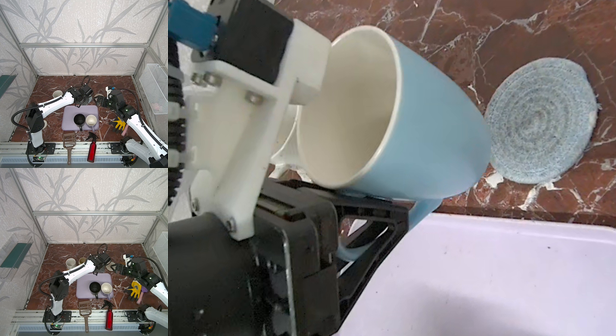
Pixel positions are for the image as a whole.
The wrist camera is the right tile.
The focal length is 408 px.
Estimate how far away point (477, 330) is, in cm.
34.2
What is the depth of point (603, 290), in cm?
28.9
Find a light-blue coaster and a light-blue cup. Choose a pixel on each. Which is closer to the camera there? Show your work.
Light-blue coaster: at (543, 129), depth ≈ 34.9 cm
Light-blue cup: at (428, 122), depth ≈ 20.8 cm
Comparison: 20.8 < 34.9
Closer: light-blue cup
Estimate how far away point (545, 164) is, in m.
0.339
